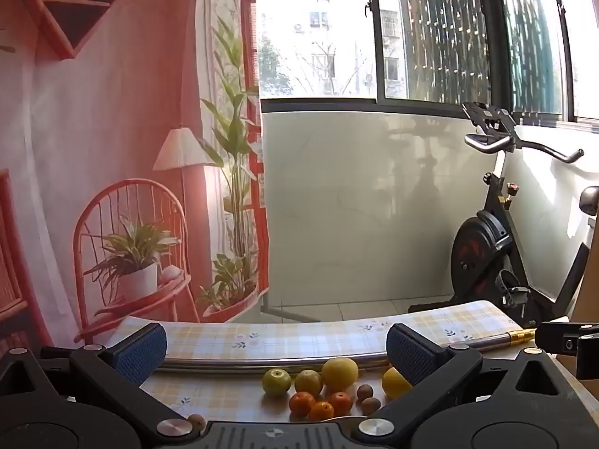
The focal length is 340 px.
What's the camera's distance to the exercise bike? 125.4 centimeters
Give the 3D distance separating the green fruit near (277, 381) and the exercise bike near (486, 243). 118.3 centimeters
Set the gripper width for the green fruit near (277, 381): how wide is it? 4.7 centimeters
